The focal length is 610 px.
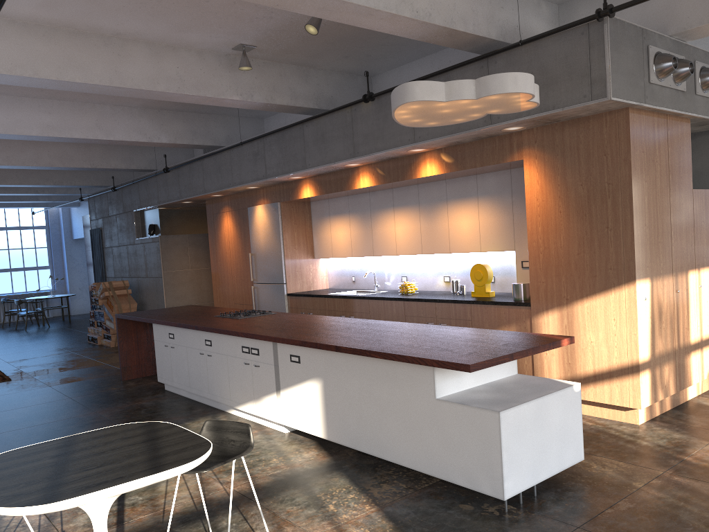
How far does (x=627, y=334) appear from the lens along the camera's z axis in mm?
5272

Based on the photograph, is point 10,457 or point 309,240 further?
point 309,240

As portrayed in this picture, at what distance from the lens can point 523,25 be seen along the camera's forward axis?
18.8ft

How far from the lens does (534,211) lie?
587cm

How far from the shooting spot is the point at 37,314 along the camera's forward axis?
712 inches

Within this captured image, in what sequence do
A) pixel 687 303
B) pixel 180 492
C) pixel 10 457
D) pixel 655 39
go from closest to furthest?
pixel 10 457
pixel 180 492
pixel 655 39
pixel 687 303

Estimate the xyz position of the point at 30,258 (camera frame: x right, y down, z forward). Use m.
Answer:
(-11.36, -0.69, 19.91)

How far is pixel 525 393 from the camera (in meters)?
4.10

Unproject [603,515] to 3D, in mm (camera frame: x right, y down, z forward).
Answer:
(1349, 1424, 3708)

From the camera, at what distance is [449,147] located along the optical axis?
21.8 ft

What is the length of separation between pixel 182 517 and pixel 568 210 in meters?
4.05

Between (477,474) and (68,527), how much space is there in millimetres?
2695

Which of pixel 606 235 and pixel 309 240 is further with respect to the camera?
pixel 309 240

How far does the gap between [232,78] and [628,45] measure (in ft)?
13.9

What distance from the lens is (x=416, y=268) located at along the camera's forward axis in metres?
8.32

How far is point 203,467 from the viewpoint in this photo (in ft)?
9.63

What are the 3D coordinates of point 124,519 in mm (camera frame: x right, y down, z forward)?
(-1714, 1604, 4103)

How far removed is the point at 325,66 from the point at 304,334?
387 cm

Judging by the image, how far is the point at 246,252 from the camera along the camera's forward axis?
10.2m

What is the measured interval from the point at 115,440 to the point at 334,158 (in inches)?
205

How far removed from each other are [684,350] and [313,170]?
4.80 metres

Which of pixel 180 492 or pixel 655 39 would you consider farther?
pixel 655 39

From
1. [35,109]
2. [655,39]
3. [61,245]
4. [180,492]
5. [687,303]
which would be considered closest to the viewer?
[180,492]
